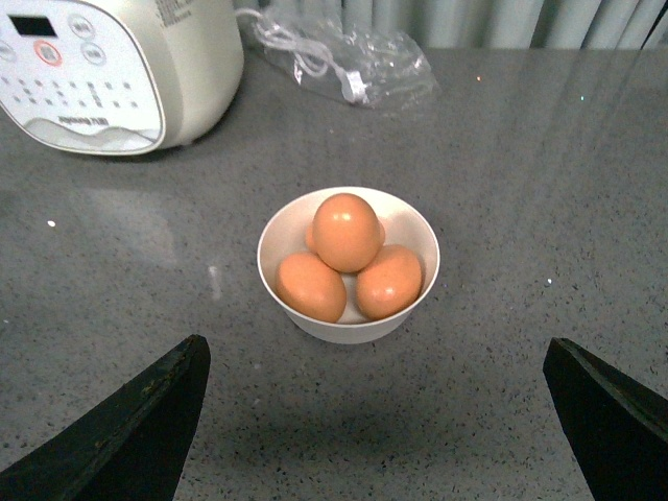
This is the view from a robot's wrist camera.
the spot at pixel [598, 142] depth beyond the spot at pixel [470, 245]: 4 inches
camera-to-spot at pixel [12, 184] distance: 15 inches
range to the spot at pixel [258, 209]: 14 inches
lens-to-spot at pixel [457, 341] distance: 11 inches
